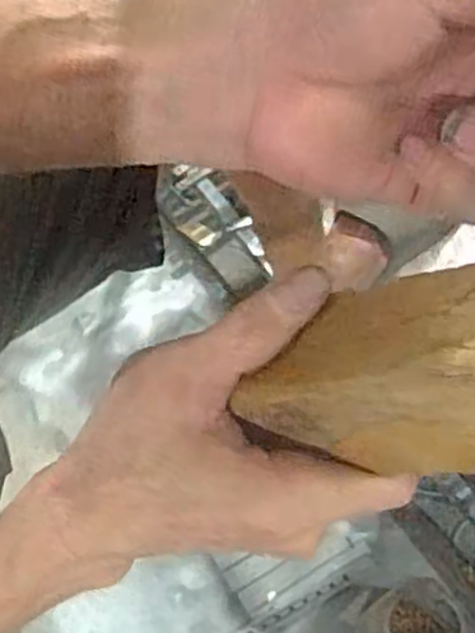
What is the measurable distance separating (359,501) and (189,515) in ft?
0.19

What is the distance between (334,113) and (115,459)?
13.6 centimetres

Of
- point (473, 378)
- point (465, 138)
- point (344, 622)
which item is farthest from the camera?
point (344, 622)

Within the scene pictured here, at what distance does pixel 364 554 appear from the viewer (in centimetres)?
140.1

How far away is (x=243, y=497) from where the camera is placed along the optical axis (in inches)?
9.70

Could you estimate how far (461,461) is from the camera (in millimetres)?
224

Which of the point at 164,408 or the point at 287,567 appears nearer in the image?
the point at 164,408

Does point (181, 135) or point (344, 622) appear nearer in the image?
point (181, 135)

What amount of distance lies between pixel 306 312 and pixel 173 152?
0.08 m

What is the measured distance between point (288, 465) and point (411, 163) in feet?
0.34

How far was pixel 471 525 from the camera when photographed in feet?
4.67

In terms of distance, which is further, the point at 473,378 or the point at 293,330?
the point at 293,330

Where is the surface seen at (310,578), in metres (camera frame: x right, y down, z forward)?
(0.136, 0.490, 1.385)

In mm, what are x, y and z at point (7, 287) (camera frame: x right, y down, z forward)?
(-162, -19, 555)

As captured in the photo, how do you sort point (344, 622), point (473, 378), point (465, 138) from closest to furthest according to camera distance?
point (473, 378) → point (465, 138) → point (344, 622)

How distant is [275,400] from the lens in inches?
9.67

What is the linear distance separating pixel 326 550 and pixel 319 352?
49.44 inches

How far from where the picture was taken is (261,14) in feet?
0.85

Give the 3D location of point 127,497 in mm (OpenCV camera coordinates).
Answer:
(-38, 63, 261)

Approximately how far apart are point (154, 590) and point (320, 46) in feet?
4.21

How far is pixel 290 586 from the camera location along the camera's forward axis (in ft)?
4.52

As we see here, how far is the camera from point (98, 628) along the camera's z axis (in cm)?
132.5

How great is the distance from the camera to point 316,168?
27.3cm
